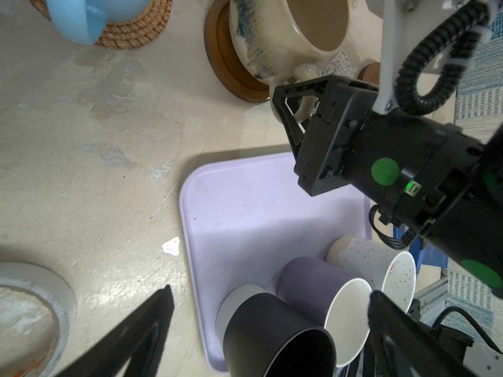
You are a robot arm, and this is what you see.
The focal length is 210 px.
Question: When the gripper slides sideways to push the speckled white cup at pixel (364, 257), which side of the gripper leads, right or left, from the camera's view?
Answer: right

Question: In this photo, which way should my eyes move to go from the beige mug to the speckled white cup, right or left?
Answer: right

Question: If someone said the beige mug is nearer the camera than the speckled white cup, would they be right or wrong?
Answer: right

Question: When handing tools across in bottom-to-top image order, which of the speckled white cup or the beige mug passes over first?
Answer: the speckled white cup

